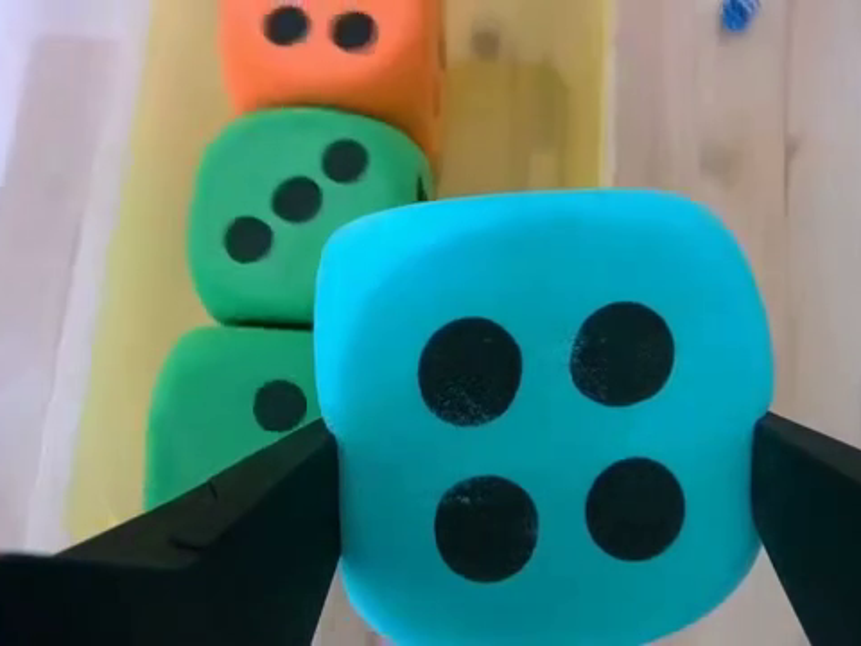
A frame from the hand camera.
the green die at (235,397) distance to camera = 7.2 in.
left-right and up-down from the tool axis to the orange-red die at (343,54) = 2.6 in left, 3.0 in up.
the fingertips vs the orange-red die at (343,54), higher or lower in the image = Lower.
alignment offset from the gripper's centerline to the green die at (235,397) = 3.7 in left, 1.1 in down.
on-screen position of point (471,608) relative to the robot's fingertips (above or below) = Below.
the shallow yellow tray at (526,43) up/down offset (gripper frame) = 3.6 in up.
